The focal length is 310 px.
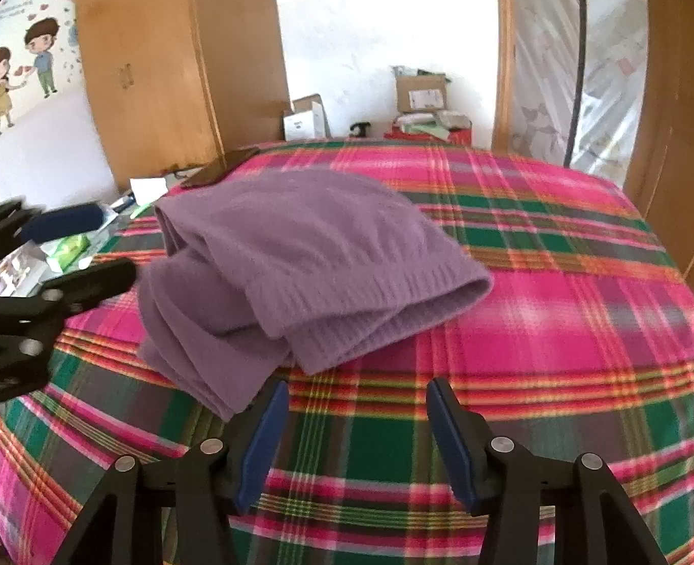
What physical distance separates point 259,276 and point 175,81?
1.14 metres

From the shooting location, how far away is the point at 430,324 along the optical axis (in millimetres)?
190

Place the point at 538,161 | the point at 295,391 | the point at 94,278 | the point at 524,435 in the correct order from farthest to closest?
the point at 538,161 > the point at 295,391 > the point at 524,435 > the point at 94,278

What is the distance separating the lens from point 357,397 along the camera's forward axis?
0.564 ft

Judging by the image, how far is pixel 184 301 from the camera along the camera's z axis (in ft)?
0.50

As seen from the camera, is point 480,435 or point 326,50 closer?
point 480,435

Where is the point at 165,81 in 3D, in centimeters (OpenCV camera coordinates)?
(-67.0, -74.6, 82.5)

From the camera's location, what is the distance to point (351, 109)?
129.6cm

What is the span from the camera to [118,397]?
0.18 m

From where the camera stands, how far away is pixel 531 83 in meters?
1.11

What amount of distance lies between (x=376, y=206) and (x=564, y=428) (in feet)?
0.65

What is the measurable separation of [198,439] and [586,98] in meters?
1.86

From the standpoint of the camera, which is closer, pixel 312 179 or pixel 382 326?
pixel 382 326

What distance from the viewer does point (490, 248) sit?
0.26 meters

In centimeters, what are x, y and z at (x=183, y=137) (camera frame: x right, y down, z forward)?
(-62.3, -55.7, 98.2)

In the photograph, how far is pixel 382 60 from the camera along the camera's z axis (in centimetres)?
109.6

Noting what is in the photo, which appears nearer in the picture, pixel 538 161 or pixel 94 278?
pixel 94 278

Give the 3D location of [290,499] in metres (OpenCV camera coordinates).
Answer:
(-0.030, 0.109, 0.130)

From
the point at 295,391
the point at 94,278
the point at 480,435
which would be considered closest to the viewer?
the point at 480,435

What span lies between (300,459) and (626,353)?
239 millimetres

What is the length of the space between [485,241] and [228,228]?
219mm

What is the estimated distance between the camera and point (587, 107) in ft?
3.44

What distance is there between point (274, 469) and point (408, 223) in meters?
0.18
